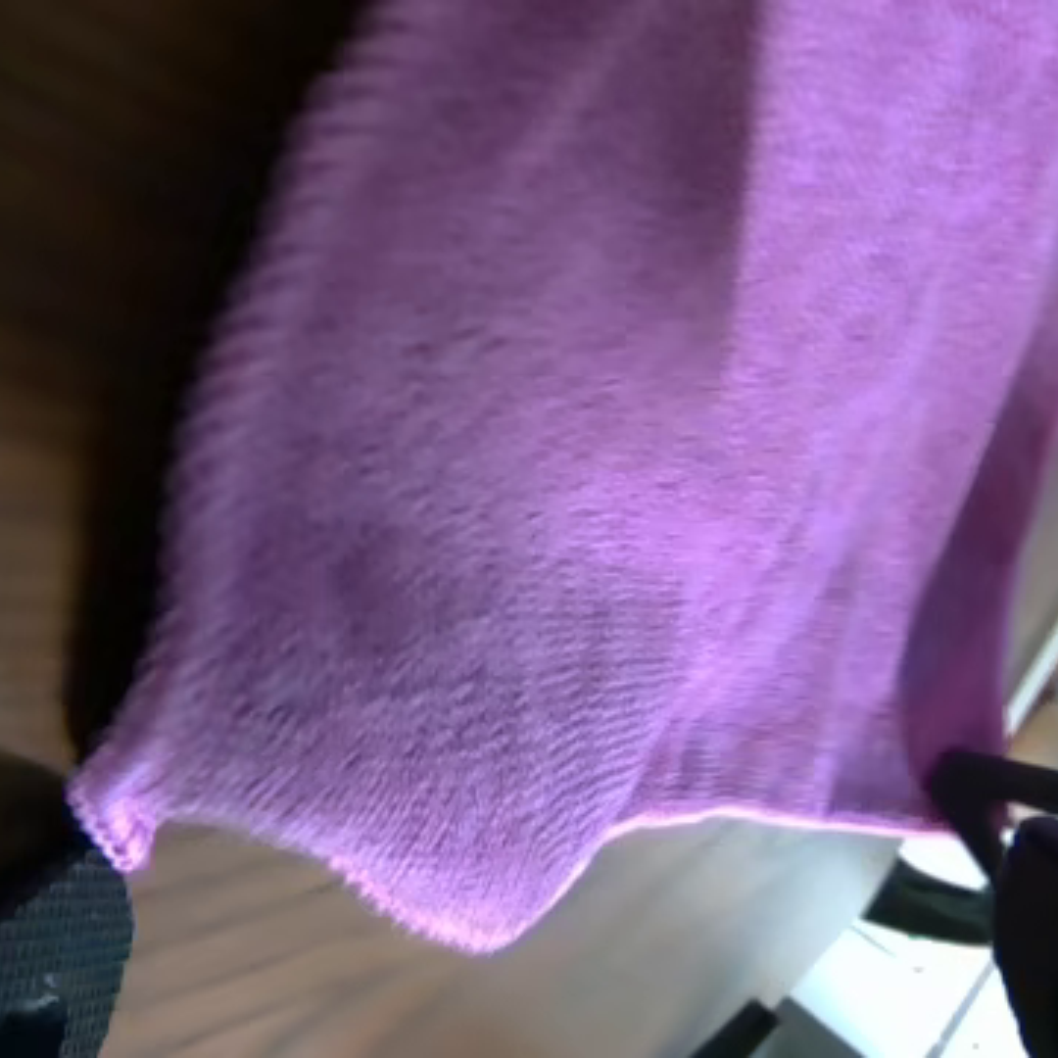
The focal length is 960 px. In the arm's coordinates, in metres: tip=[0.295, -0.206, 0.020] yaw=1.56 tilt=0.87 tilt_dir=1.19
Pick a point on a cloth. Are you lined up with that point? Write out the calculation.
Cloth: at (712, 254)
Where the gripper would land if lowered vertically: (360, 723)
Gap right in the picture ≈ 0.069 m
Gap up in the picture ≈ 0.031 m
Picture right, in the arm's axes = (cos(yaw), sin(yaw)) = (cos(1.56), sin(1.56)) = (0.011, 1.000)
Picture up, in the arm's axes = (-sin(yaw), cos(yaw)) = (-1.000, 0.011)
Move = gap right · picture right + gap up · picture up = 0.069 · (0.011, 1.000) + 0.031 · (-1.000, 0.011) = (-0.030, 0.069) m
New position = tip + move = (0.295, -0.206) + (-0.030, 0.069) = (0.265, -0.137) m
Distance to move = √((-0.030)² + 0.069²) = 0.075 m
Lined up (within 0.02 m)? 0.075 ≥ 0.02, so no
